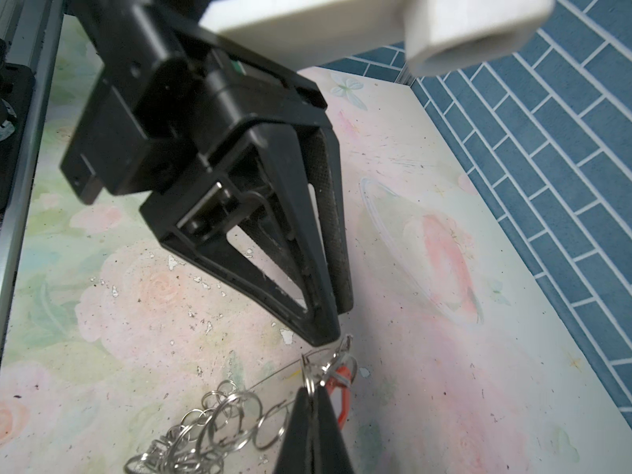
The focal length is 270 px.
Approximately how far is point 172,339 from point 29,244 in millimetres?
156

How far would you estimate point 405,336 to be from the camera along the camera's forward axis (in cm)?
33.4

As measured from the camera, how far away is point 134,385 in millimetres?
215

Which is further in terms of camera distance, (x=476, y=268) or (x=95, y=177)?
(x=476, y=268)

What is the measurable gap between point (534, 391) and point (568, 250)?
0.253 m

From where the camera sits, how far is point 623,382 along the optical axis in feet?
1.370

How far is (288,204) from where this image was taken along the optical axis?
0.249ft

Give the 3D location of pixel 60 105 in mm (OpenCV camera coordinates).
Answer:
(-313, -150, 324)

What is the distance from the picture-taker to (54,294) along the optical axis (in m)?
0.227

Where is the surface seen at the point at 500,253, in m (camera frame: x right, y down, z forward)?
(0.333, 0.029, 0.493)

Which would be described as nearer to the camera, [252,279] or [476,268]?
[252,279]

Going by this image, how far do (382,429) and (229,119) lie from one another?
30.4 cm

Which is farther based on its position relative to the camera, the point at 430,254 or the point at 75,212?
the point at 430,254

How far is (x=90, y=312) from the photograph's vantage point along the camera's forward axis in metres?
0.229

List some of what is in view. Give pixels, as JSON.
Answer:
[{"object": "keyring", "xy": [218, 427]}]

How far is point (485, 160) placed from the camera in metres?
0.596

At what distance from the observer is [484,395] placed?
331 millimetres

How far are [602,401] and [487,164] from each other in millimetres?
425
